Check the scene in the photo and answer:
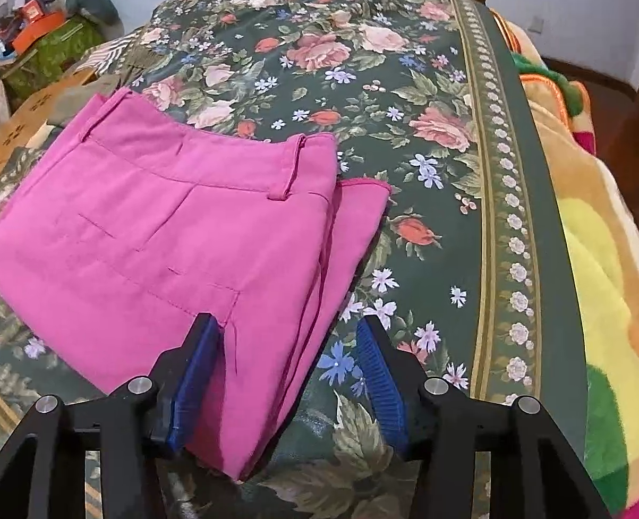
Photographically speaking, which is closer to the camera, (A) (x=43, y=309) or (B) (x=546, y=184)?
(A) (x=43, y=309)

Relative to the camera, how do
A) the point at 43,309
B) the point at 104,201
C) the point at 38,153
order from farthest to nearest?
the point at 38,153, the point at 104,201, the point at 43,309

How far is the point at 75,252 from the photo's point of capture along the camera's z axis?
0.135m

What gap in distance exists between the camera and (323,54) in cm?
29.1

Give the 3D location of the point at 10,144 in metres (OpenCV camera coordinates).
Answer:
(-0.722, -0.267, 0.478)

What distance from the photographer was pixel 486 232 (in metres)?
0.171

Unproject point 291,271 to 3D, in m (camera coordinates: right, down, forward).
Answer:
(-0.011, 0.005, 0.130)

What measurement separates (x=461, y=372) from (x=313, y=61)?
30.2cm

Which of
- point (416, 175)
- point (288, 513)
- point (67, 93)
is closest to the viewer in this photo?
point (288, 513)

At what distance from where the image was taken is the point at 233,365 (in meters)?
0.111

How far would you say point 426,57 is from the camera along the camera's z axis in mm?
268

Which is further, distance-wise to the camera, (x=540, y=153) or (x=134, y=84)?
(x=134, y=84)

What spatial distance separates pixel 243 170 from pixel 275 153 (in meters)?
0.021

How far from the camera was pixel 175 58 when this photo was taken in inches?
12.39

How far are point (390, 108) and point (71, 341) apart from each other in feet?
0.864

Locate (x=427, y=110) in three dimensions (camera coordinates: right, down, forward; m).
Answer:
(0.091, -0.119, 0.239)

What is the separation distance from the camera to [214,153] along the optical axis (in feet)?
0.594

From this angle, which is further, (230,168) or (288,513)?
(230,168)

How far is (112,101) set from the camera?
186 mm

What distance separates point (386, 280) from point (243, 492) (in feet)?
0.347

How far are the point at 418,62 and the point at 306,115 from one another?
13.1 centimetres

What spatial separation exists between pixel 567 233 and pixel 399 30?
0.298 metres

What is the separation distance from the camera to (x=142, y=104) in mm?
193
